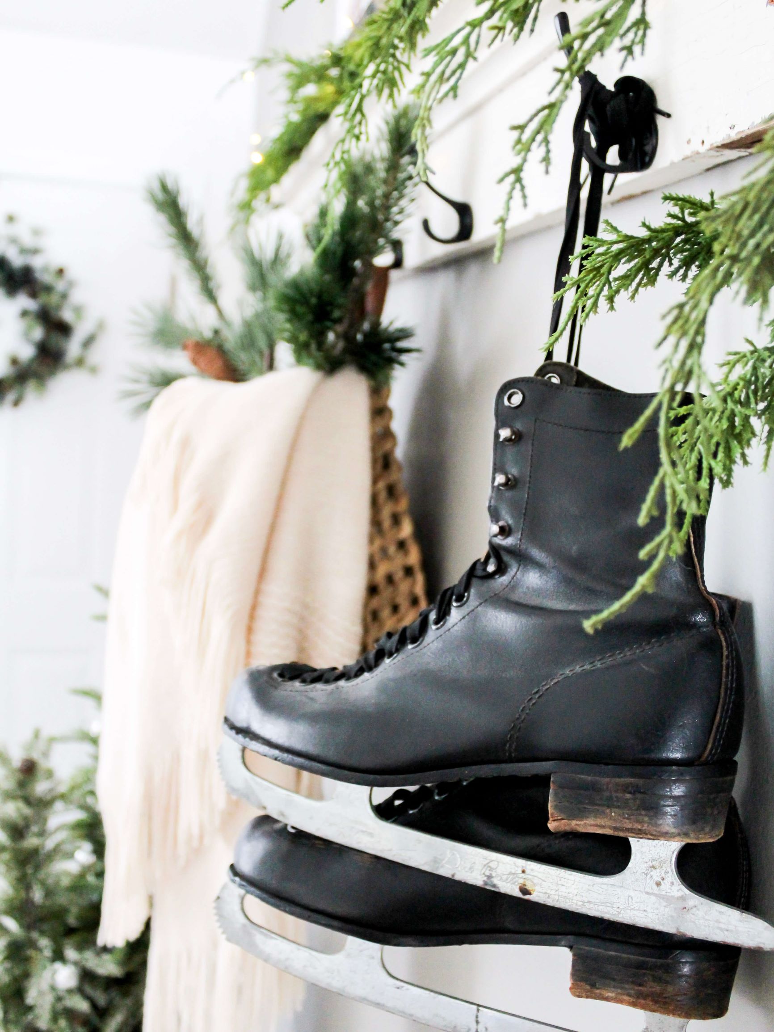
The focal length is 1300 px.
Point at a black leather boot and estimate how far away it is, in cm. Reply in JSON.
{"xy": [539, 647], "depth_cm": 68.4}
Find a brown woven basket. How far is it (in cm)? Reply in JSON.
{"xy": [390, 536], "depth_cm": 108.8}
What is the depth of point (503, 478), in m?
0.709
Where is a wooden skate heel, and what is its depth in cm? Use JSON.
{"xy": [643, 801], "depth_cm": 65.0}
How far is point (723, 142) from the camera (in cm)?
71.1
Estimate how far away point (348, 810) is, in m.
0.728
